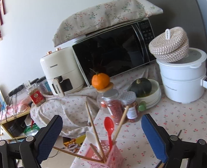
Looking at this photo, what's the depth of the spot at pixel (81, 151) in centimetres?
37.1 cm
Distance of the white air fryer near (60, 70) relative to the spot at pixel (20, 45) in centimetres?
61.0 cm
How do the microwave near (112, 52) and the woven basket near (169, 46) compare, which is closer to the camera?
The woven basket
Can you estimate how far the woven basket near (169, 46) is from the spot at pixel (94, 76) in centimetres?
33.8 cm
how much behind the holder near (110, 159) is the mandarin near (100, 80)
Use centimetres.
26.4 cm
